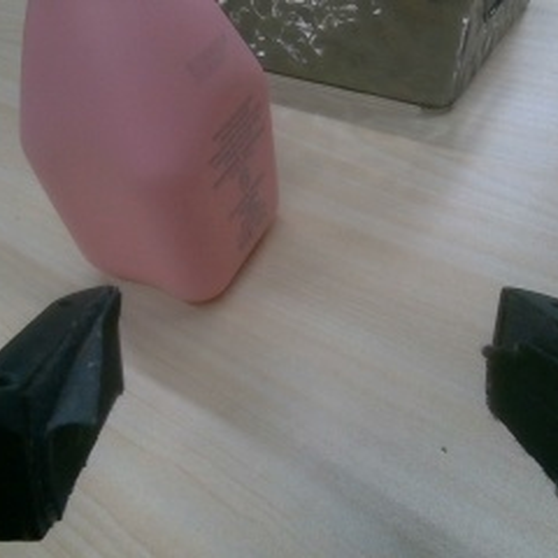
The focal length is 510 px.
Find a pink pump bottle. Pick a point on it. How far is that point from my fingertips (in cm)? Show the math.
Where the fingertips would meet: at (297, 308), depth ≈ 11.2 cm
Pink pump bottle: at (147, 112), depth ≈ 13.6 cm
Forward = object depth - fingertip depth = 13.6 - 11.2 = 2.4 cm
Right of the fingertips ≈ -3.8 cm
Down from the fingertips ≈ -5.1 cm
Distance = √(forward² + right² + down²) = √(2.4² + (-3.8)² + (-5.1)²) = 6.8 cm
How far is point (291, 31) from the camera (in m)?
0.268
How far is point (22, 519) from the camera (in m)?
0.067
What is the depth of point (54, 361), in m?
0.071
